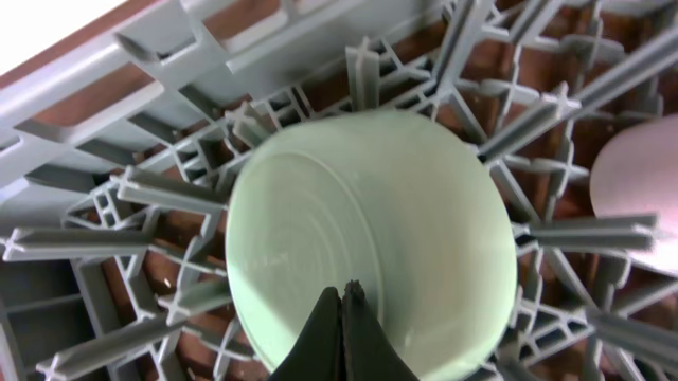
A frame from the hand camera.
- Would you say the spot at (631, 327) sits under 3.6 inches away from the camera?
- Nope
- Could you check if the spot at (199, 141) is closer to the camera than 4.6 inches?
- Nope
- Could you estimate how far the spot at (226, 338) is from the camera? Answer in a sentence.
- It's 7.5 inches away.
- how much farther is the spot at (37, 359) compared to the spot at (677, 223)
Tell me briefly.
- About 1.4 inches further away.
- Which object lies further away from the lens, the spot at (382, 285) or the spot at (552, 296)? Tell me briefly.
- the spot at (552, 296)
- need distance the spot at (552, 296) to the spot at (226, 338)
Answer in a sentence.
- The distance is about 7.1 inches.
